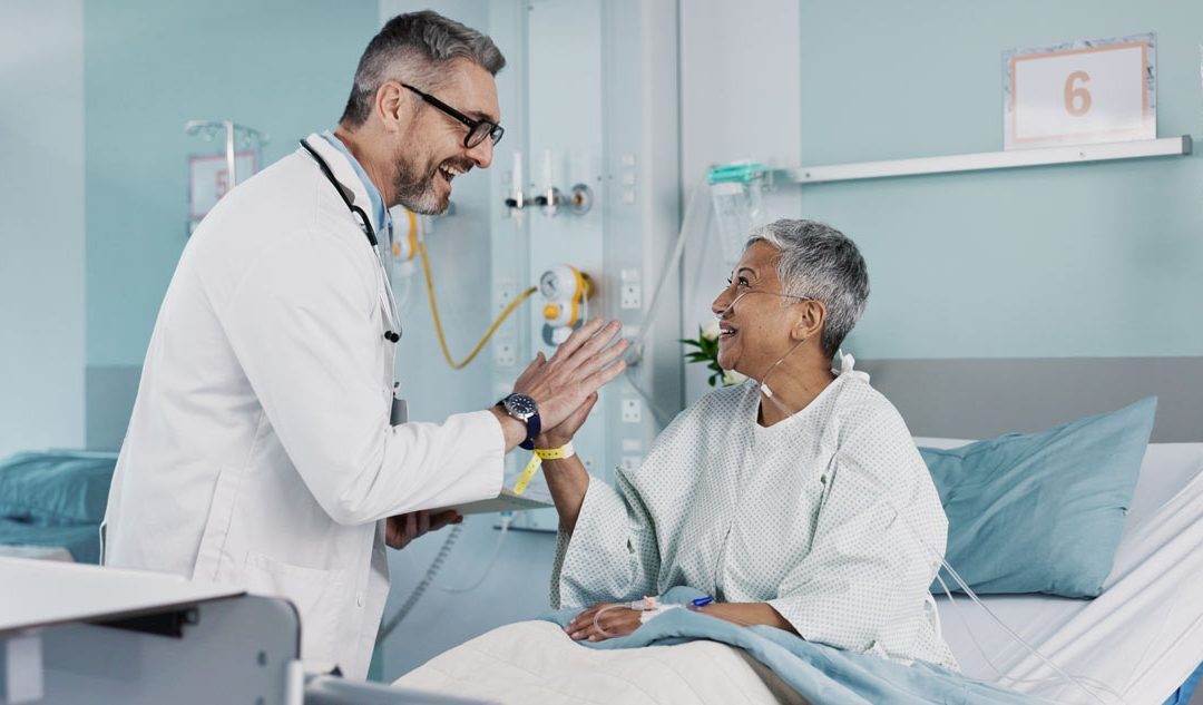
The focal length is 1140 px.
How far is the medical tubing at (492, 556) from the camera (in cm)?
318.0
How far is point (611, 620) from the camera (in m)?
1.657
